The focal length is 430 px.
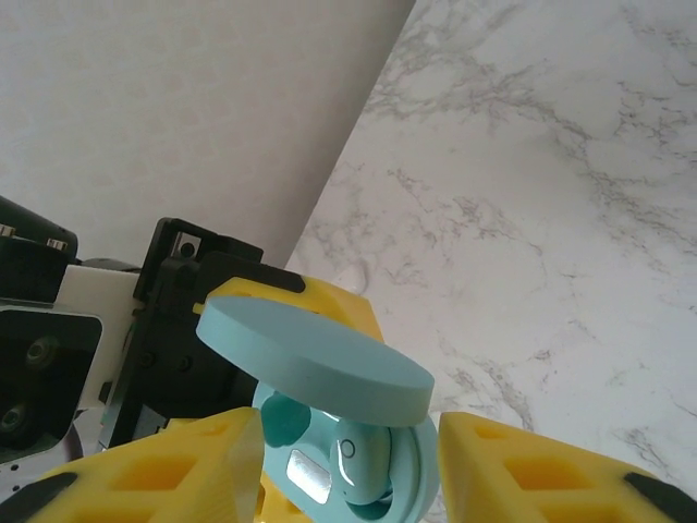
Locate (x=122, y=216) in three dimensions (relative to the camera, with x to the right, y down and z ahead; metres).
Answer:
(-0.340, -0.067, 0.632)

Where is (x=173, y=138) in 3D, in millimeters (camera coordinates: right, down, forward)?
(-263, -182, 630)

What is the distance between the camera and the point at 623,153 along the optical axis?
0.357 metres

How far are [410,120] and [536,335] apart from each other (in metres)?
0.355

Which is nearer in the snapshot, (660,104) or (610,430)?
(610,430)

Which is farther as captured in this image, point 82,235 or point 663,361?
point 82,235

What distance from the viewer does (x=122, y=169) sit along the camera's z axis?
0.609m

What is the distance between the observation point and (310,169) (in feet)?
2.518

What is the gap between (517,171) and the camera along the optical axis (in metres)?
0.434

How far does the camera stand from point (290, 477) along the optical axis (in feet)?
0.383

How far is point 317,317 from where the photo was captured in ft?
0.360

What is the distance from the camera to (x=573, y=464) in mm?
67

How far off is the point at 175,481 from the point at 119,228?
2.145 ft

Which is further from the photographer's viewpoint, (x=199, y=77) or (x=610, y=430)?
(x=199, y=77)

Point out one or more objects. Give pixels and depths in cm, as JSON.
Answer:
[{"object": "earbud", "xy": [359, 469], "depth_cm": 9.8}]

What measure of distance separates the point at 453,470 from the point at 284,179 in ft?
2.316

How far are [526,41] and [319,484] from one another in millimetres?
519

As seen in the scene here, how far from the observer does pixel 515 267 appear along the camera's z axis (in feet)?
1.325
